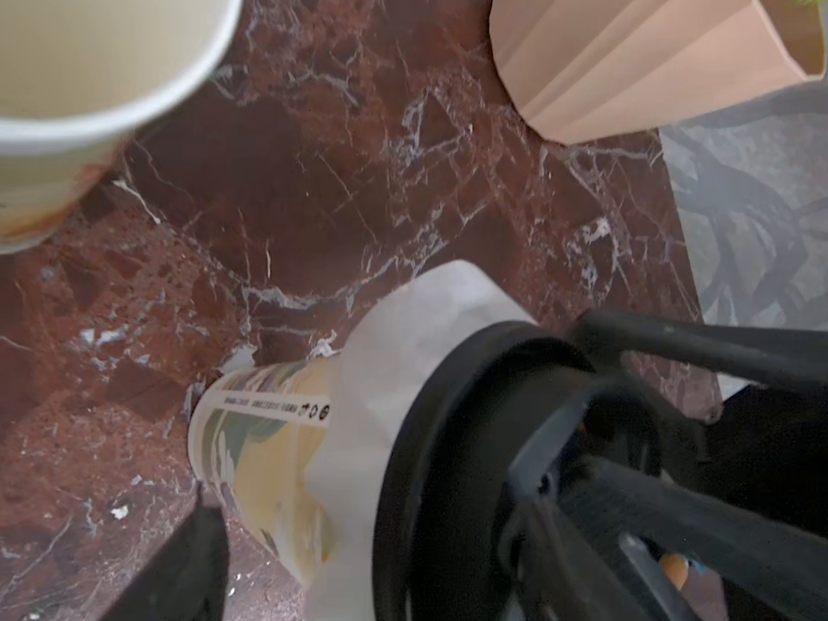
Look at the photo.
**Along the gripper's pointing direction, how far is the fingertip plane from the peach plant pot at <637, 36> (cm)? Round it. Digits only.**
30

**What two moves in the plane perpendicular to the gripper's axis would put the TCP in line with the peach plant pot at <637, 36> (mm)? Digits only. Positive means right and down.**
(177, -53)

